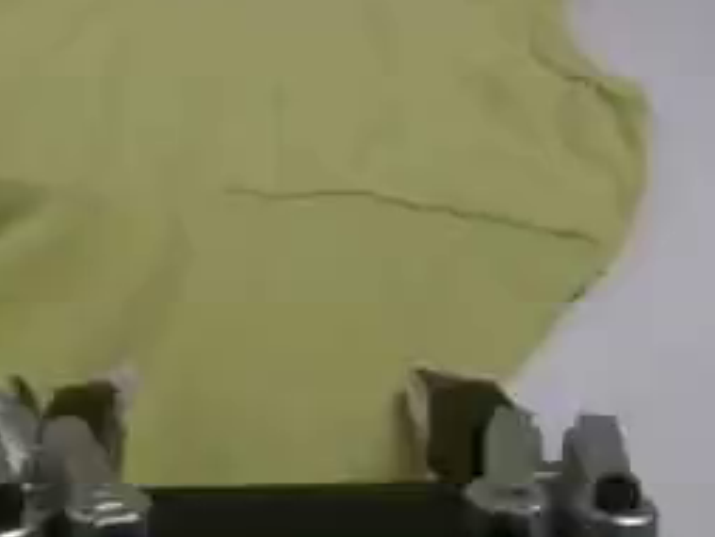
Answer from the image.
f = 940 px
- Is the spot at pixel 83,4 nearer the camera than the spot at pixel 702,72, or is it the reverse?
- The spot at pixel 83,4
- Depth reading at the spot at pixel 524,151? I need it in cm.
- 33.8 centimetres
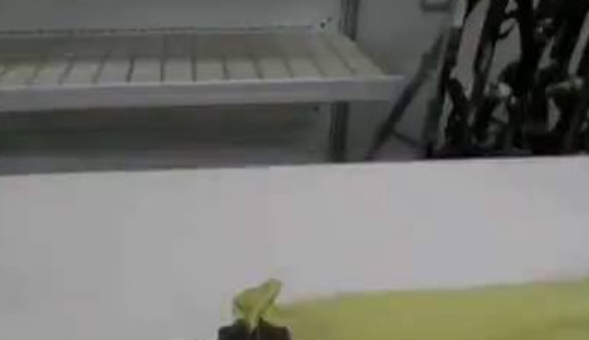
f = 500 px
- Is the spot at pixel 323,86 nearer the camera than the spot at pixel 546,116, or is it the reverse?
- The spot at pixel 323,86
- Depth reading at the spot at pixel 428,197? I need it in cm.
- 41.7 centimetres
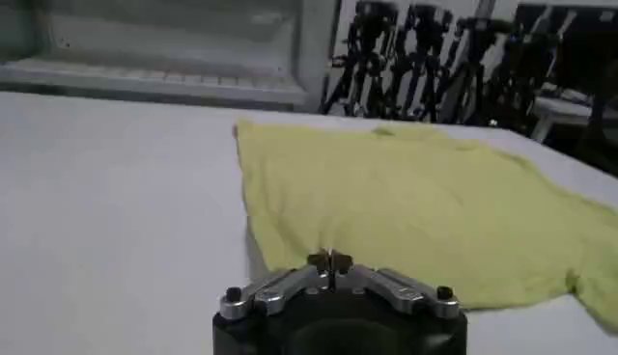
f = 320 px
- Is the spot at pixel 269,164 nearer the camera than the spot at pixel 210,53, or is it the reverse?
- The spot at pixel 269,164
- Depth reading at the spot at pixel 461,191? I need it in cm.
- 44.8 centimetres
